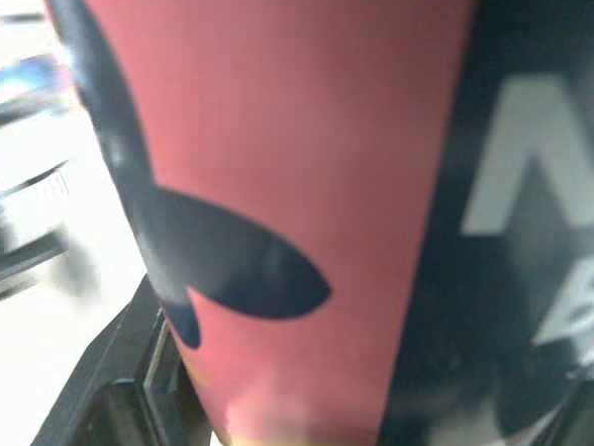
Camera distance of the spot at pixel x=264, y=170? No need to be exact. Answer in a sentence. The spot at pixel x=264, y=170 appears at a camera distance of 4 centimetres.
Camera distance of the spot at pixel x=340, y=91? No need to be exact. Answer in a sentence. The spot at pixel x=340, y=91 appears at a camera distance of 4 centimetres.
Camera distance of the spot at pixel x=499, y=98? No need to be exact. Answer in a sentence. The spot at pixel x=499, y=98 appears at a camera distance of 4 centimetres.
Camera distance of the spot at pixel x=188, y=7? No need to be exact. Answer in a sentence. The spot at pixel x=188, y=7 appears at a camera distance of 4 centimetres.
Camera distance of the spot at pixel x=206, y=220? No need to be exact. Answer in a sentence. The spot at pixel x=206, y=220 appears at a camera distance of 5 centimetres.
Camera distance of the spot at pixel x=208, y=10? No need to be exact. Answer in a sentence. The spot at pixel x=208, y=10 appears at a camera distance of 4 centimetres.
